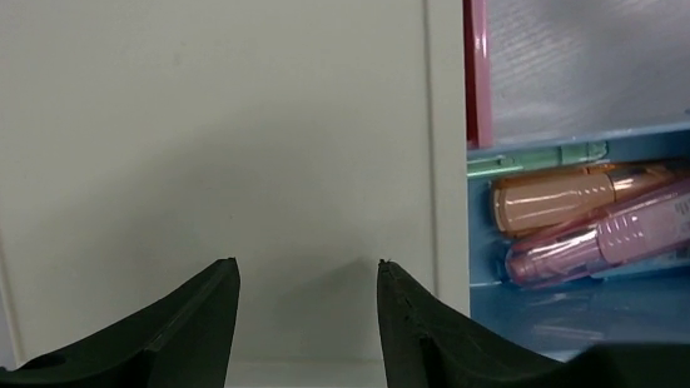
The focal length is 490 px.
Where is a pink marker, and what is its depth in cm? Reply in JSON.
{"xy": [675, 215], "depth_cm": 19.4}
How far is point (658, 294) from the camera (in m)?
0.196
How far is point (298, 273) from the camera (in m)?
0.165
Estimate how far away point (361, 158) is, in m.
0.155
